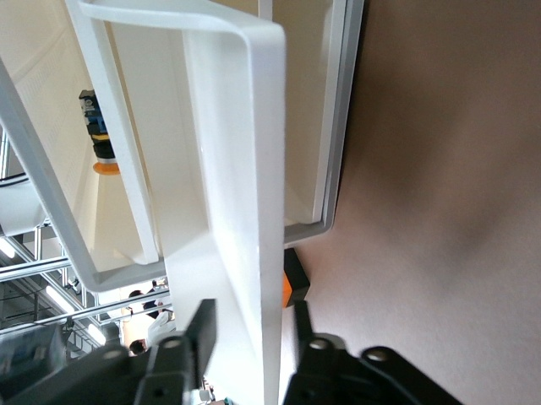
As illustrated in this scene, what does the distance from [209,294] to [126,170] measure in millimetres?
142

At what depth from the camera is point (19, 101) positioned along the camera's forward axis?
0.231m

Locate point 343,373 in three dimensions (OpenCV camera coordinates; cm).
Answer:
(2.3, 5.6, 10.8)

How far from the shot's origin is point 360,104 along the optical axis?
32.3 centimetres

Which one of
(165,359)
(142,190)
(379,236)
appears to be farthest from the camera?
(379,236)

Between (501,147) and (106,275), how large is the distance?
0.350 meters

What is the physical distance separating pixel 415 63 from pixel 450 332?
0.705 feet

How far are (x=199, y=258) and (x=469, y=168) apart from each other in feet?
0.859

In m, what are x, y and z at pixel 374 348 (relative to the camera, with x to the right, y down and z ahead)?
(0.035, 0.049, 0.113)

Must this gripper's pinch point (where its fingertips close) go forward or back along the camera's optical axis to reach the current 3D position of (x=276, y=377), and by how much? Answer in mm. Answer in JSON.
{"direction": "forward", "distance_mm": 27}

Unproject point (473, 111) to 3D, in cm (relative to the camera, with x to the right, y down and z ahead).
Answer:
(12.9, -6.1, 21.0)

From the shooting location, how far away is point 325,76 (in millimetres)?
316

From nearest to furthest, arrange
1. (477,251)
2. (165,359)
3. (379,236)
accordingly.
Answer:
(165,359) < (477,251) < (379,236)

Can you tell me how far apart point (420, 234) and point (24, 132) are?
316 mm

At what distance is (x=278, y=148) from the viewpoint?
4.60 inches

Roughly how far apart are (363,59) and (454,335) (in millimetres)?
253

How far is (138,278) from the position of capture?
34.0 centimetres

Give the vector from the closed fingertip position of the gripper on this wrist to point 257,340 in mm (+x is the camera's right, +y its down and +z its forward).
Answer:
(1, 15, 24)

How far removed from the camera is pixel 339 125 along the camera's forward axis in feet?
1.104

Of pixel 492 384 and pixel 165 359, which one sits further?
pixel 492 384

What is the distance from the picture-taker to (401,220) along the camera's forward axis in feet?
0.971

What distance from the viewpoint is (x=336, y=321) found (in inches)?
18.11

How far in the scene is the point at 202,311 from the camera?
148 mm

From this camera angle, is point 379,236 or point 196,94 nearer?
point 196,94

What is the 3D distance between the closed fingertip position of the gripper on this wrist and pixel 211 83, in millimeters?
148

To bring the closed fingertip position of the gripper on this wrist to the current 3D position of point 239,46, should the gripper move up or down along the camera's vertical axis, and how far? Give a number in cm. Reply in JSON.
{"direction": "up", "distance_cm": 11.5}

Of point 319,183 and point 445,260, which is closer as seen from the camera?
point 445,260
